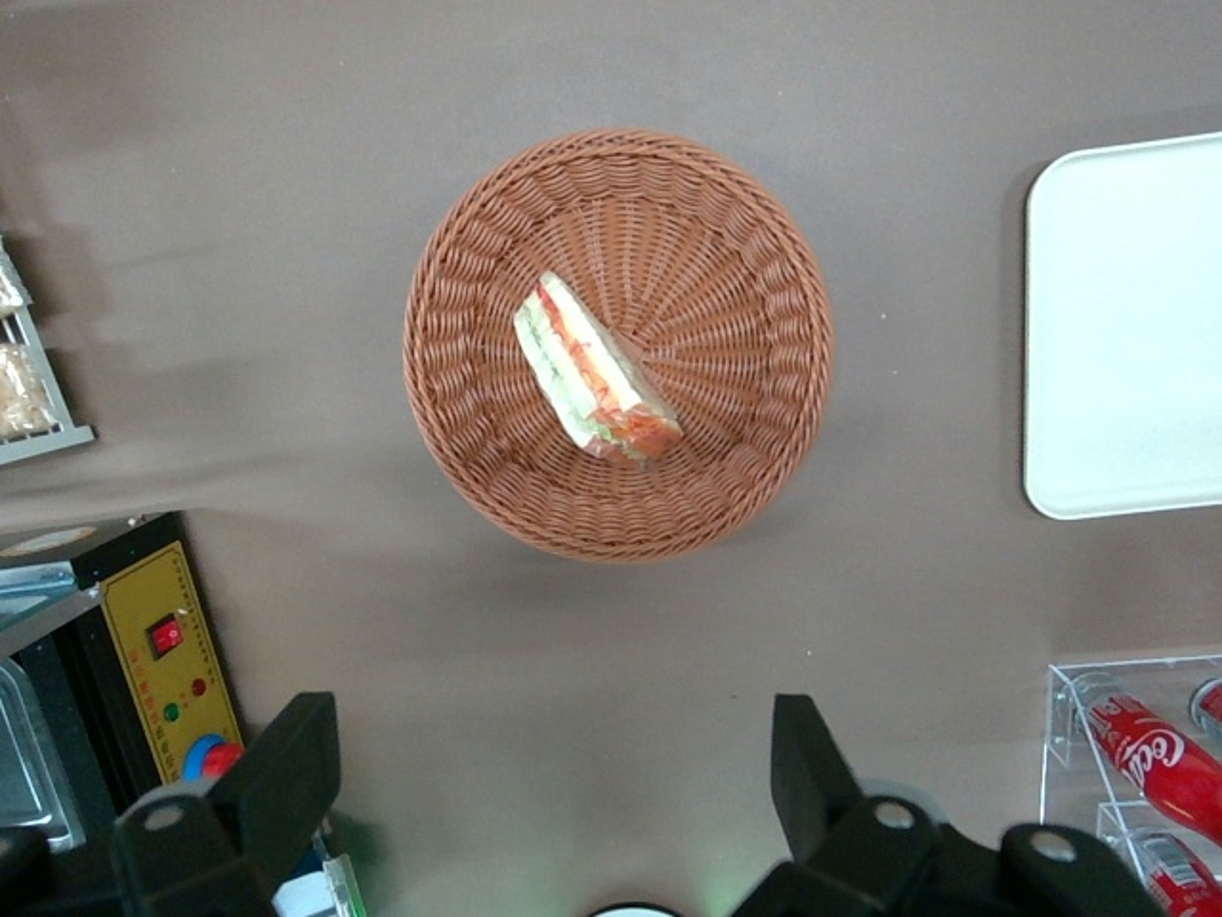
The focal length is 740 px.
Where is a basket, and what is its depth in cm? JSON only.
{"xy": [480, 461], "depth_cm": 54.7}
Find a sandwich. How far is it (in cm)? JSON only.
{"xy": [592, 365], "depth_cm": 45.7}
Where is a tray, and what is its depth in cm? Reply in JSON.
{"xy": [1125, 327], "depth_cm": 53.5}
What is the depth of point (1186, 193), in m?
0.51
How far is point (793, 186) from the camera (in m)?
0.52
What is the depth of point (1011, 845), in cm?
9.7
